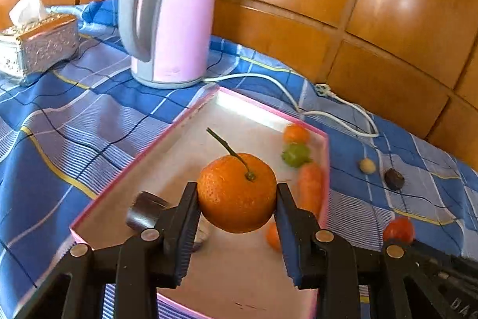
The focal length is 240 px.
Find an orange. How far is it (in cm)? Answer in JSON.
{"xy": [237, 203], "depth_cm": 10.1}
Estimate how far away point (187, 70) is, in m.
0.391
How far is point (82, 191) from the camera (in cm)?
19.4
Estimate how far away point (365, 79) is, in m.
0.525
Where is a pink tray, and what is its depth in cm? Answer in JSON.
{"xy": [237, 285], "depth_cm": 16.7}
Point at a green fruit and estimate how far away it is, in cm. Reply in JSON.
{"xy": [295, 155], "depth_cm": 29.7}
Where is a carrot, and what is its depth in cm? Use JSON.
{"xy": [311, 177], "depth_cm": 26.5}
